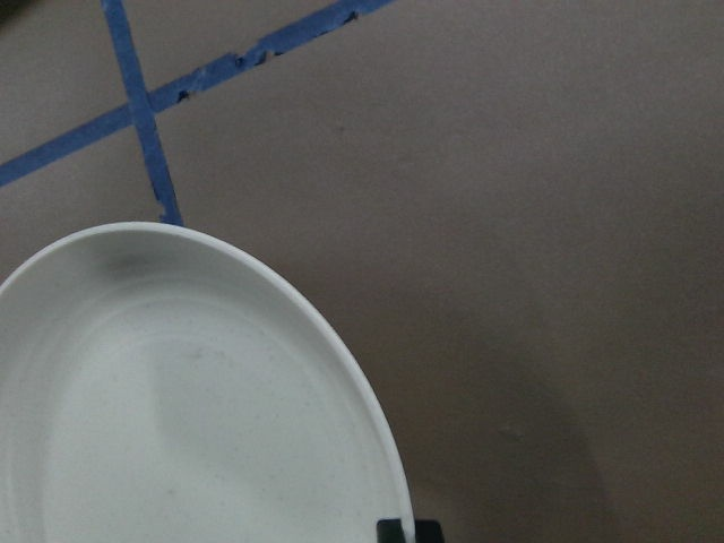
How far into the scene is the spot at pixel (x=178, y=120), counting from the camera in m? Return JSON.
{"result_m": 0.217}

Guess how far the spot at pixel (x=406, y=368) is from the lens. Give it in m. Return JSON.
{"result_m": 0.189}

Has the spot at pixel (x=306, y=156) got more than 0.3 metres of space between it and the camera? Return JSON.
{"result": false}

Estimate how far from the lens the spot at pixel (x=177, y=291) is. Give it in m. Return JSON.
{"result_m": 0.196}

Looking at this photo, what's the depth of the spot at pixel (x=200, y=518) in m? Return JSON.
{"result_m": 0.198}

Estimate depth: the spot at pixel (x=459, y=401). Give it in m. Return JSON.
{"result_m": 0.184}

